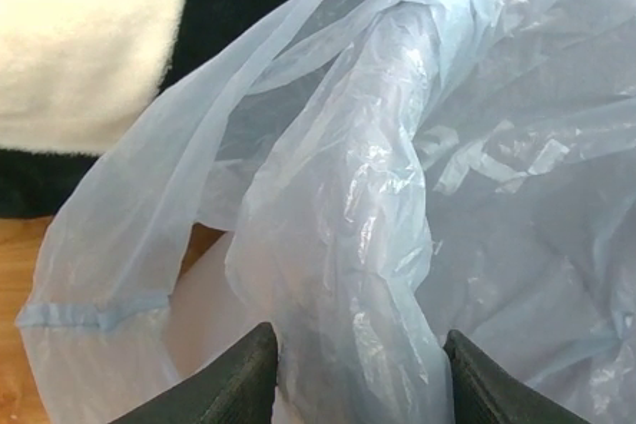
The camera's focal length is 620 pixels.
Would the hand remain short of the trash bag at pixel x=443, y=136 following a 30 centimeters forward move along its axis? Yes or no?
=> no
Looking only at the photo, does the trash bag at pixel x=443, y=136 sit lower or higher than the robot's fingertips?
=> higher
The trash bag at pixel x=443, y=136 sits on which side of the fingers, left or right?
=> right
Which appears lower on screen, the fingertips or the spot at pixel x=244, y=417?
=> the spot at pixel x=244, y=417
